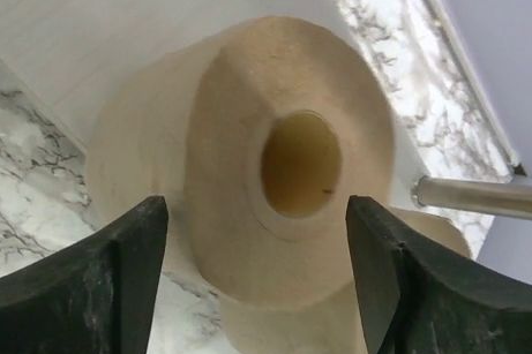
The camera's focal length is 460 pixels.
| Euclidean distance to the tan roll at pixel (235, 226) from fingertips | 1.4 cm |
